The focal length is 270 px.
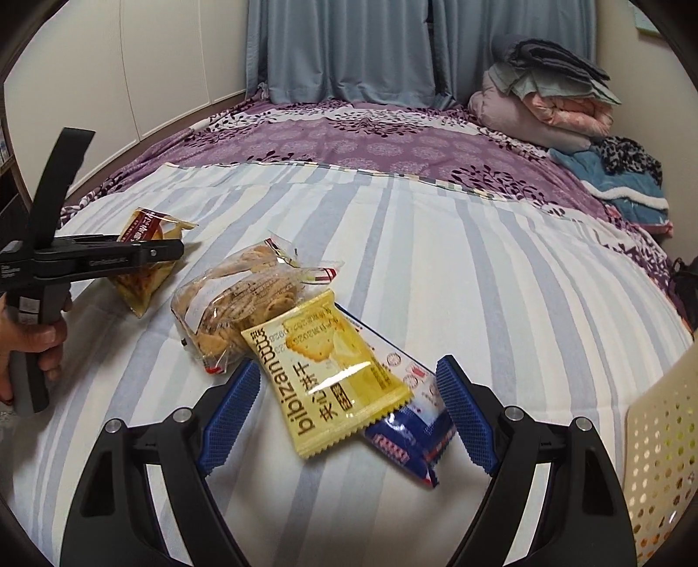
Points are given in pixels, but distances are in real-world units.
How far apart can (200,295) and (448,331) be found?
0.152m

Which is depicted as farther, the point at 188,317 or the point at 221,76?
the point at 221,76

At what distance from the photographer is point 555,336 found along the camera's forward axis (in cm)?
15.8

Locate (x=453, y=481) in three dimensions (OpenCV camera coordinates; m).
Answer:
(0.053, 0.098, 0.101)

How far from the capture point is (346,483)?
0.344ft

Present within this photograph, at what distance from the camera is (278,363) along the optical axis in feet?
0.380

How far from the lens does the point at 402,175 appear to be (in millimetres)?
498

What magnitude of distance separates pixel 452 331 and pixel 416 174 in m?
0.452

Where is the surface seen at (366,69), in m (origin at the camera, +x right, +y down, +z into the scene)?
(0.088, -1.053, 0.977)

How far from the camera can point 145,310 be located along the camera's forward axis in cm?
17.5

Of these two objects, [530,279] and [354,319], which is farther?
[530,279]

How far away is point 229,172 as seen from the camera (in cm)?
50.5

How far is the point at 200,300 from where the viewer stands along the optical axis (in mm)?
127

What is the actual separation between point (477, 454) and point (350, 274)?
0.158 m

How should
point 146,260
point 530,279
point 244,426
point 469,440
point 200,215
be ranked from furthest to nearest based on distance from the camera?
point 200,215
point 530,279
point 146,260
point 244,426
point 469,440

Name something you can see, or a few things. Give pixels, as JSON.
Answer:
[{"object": "clear biscuit bag", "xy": [236, 301]}]

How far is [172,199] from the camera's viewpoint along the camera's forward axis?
33.9 centimetres

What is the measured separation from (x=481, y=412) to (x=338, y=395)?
0.060 meters
